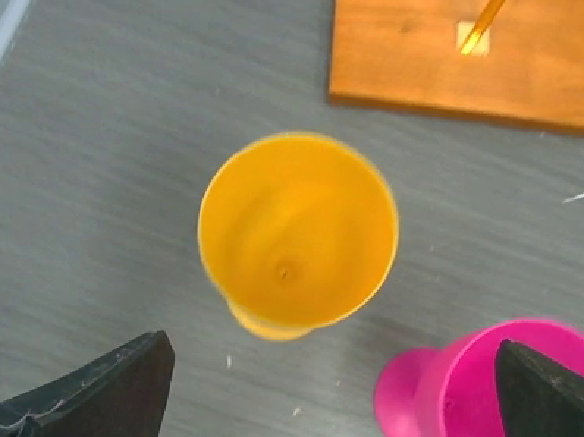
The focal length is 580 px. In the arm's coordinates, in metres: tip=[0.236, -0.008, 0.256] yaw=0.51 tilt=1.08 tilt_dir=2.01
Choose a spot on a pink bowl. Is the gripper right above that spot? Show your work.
Pink bowl: at (436, 402)
Where the gripper would land: (284, 377)
Error right in the picture ~ 0.055 m
Error up in the picture ~ -0.014 m
Picture right, in the arm's axes = (cos(yaw), sin(yaw)) = (cos(0.51), sin(0.51)) = (0.873, 0.488)
Picture up, in the arm's axes = (-sin(yaw), cos(yaw)) = (-0.488, 0.873)
Move = error right * picture right + error up * picture up = 0.055 * (0.873, 0.488) + (-0.014) * (-0.488, 0.873) = (0.055, 0.015) m
Goal = tip + move = (0.236, -0.008) + (0.055, 0.015) = (0.291, 0.007) m
Distance to move = sqrt(0.055**2 + 0.015**2) = 0.057 m
Lined up (within 0.02 m)? 0.057 >= 0.02, so no
